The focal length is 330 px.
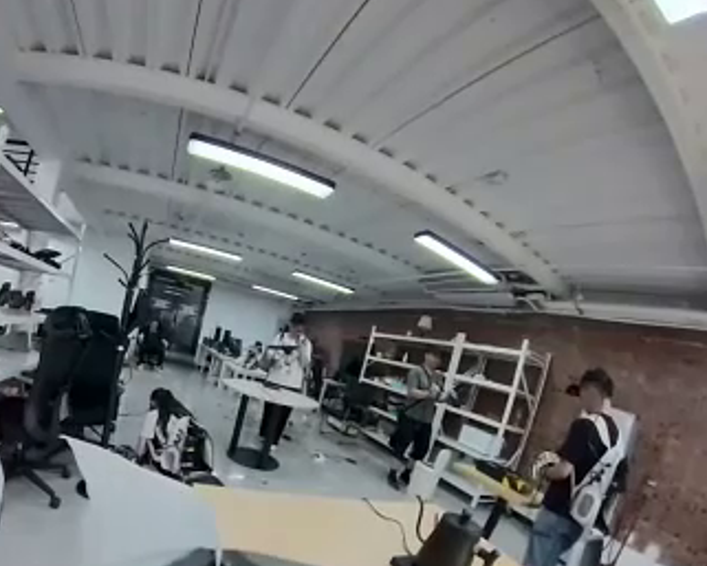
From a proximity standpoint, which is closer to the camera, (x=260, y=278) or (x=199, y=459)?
(x=199, y=459)

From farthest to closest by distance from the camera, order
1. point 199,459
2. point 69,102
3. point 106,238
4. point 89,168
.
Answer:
point 106,238 → point 89,168 → point 69,102 → point 199,459

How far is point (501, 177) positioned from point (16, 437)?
370.0cm

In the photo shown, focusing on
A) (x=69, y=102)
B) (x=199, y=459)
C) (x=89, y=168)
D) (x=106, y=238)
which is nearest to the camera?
(x=199, y=459)

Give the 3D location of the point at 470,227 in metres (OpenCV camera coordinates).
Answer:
(1.098, -0.532, 3.397)

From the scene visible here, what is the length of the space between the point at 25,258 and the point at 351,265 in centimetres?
493.9

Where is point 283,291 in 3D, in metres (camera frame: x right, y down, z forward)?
(-1.211, 0.129, 5.908)

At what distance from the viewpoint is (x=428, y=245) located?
3537 millimetres

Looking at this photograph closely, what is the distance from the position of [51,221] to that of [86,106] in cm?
107.2

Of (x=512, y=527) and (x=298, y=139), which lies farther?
(x=512, y=527)

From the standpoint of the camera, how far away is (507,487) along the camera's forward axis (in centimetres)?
199.4

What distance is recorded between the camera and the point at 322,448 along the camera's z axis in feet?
14.08

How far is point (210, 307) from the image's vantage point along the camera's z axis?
5339 mm

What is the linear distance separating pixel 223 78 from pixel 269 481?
3.29 m

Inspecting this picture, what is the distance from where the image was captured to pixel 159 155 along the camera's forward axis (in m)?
3.14

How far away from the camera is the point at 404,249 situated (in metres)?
5.02

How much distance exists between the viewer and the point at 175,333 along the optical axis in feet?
16.51

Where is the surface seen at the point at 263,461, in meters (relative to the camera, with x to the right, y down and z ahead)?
(-0.803, 1.738, 2.879)

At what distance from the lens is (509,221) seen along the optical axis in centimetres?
346.6

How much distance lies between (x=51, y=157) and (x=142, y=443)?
3072 mm

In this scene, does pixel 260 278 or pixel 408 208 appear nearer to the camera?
pixel 408 208

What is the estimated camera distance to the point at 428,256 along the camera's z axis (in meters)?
5.03

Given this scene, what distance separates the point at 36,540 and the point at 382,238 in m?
4.74
